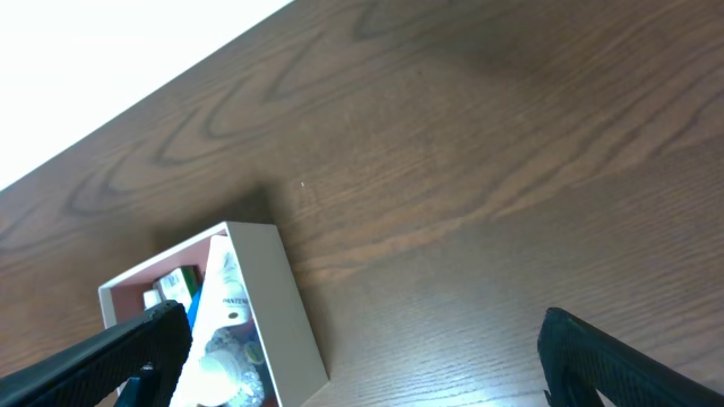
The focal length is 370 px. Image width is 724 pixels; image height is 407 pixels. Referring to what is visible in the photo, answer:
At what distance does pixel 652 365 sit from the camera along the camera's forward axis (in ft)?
0.208

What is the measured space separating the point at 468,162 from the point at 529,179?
0.060 meters

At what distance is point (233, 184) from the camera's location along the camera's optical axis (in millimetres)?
471

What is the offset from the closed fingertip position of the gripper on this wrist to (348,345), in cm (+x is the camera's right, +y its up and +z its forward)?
(-1.0, -12.1, 30.2)

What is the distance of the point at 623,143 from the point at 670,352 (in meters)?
0.181

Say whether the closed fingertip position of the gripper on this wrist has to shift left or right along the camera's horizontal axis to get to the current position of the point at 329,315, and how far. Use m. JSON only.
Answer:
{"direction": "left", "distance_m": 0.032}

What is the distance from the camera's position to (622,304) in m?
0.315

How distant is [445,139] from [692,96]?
211 millimetres

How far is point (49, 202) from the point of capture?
23.41 inches

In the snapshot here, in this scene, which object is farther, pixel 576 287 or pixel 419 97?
pixel 419 97

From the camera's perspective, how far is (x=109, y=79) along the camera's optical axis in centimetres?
48.7

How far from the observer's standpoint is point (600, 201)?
0.329 meters

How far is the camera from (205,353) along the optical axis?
333mm

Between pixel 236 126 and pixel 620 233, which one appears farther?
pixel 236 126

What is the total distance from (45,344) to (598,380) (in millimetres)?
749

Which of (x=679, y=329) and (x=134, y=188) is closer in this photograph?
(x=679, y=329)

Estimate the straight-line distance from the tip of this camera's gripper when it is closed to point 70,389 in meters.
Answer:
0.059

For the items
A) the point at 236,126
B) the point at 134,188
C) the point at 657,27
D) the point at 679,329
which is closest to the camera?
the point at 679,329

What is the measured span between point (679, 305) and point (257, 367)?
0.365 m

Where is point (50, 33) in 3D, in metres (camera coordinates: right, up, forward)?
(-0.338, 0.185, 0.399)

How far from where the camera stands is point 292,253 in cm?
43.2

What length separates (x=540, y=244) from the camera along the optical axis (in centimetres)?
34.3

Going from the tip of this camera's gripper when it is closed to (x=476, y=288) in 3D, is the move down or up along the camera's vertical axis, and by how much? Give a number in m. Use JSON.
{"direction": "down", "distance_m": 0.050}

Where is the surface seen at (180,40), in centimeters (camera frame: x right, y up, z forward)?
(-22.7, 20.7, 46.5)

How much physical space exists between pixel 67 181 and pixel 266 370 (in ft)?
1.624

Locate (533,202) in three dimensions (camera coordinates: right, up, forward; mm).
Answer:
(166, -1, 348)

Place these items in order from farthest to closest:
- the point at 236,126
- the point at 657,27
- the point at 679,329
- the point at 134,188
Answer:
the point at 134,188
the point at 236,126
the point at 657,27
the point at 679,329
